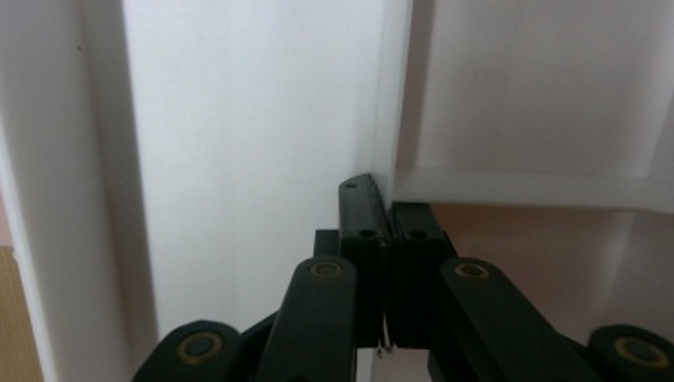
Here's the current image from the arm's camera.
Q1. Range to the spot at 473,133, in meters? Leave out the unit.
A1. 0.175

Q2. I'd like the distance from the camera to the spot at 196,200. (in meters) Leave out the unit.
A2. 0.187

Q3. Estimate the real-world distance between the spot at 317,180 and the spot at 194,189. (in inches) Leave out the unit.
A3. 2.3

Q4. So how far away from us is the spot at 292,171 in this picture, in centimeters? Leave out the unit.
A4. 18.1

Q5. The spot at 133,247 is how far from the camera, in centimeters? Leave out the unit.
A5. 19.4

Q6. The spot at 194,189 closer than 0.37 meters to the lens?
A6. yes

